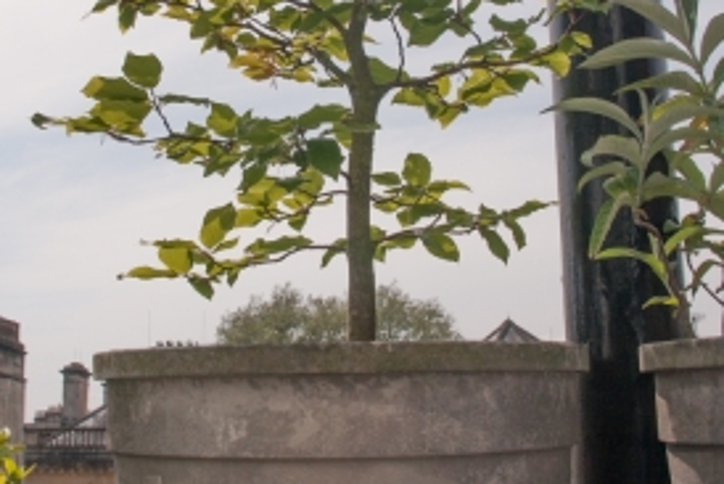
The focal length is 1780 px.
The range from the camera to the concrete pot rim at (342, 361) is 1.47m.
The range from the camera to the narrow green leaf at (635, 54) is 1.73m.
The range from the camera to the tree trunk at (360, 226) is 1.66m.
The range from the camera to the spot at pixel (466, 366) is 1.48m.
